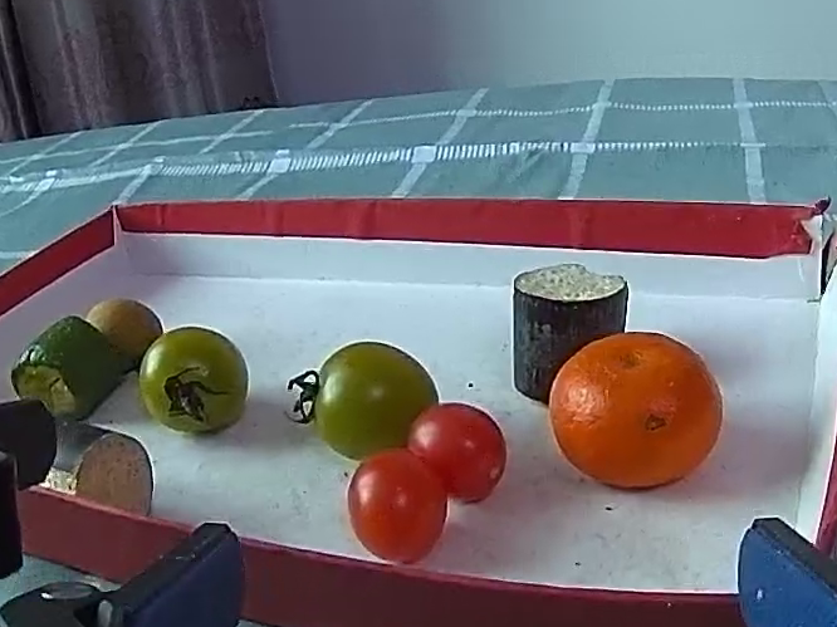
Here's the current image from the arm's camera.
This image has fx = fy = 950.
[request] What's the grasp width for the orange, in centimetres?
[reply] About 4.5 centimetres
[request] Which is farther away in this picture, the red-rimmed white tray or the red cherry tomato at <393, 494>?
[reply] The red cherry tomato
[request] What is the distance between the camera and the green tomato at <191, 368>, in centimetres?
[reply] About 27.8 centimetres
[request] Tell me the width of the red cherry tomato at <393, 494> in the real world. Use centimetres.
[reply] About 2.7 centimetres
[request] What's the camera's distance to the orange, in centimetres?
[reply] About 23.3 centimetres
